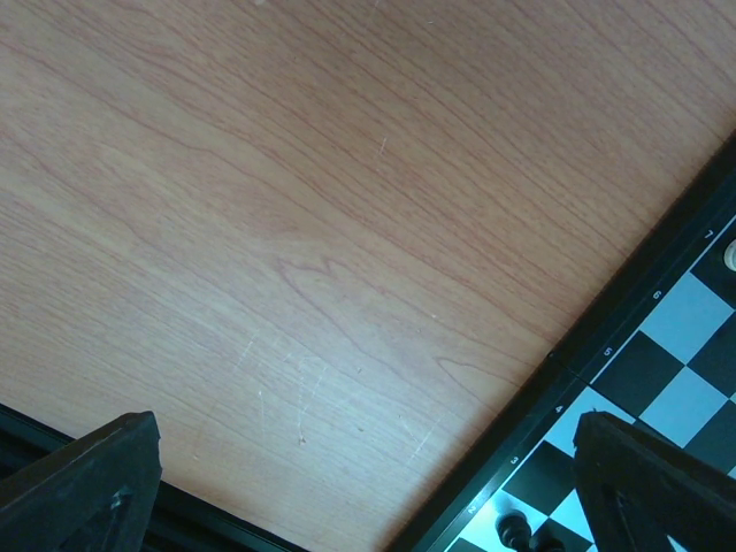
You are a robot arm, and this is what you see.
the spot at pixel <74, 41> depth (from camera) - 6 inches
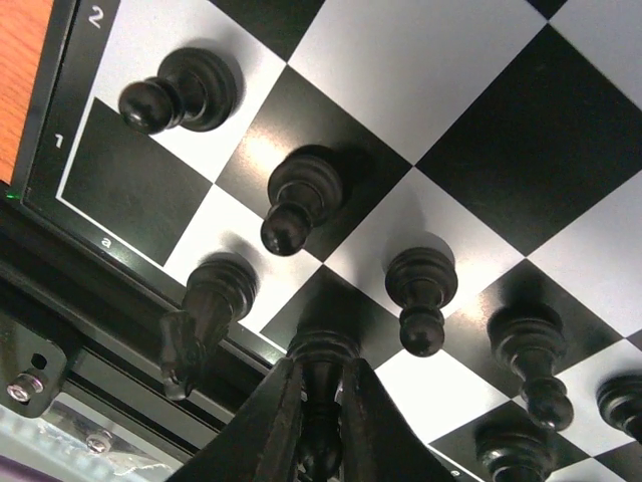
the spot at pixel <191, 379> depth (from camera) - 3 inches
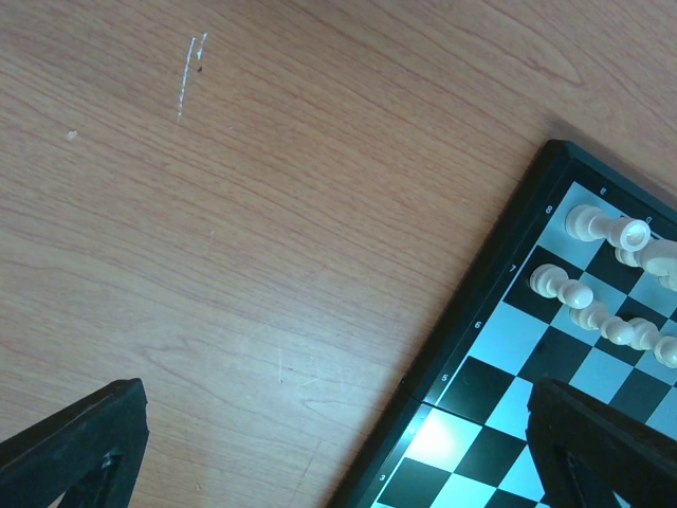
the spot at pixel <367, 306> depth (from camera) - 8 inches
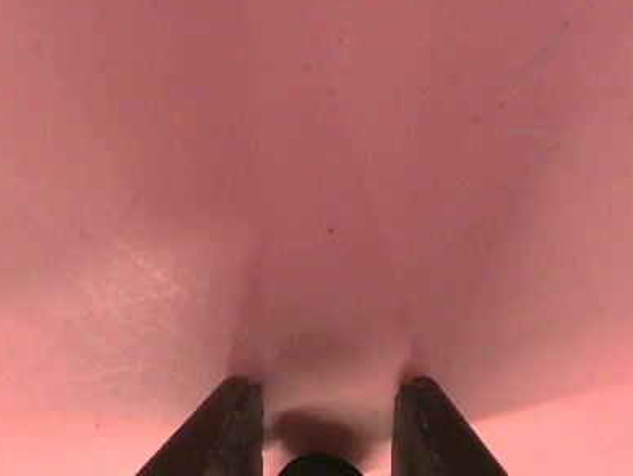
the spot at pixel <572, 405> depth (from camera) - 4 inches
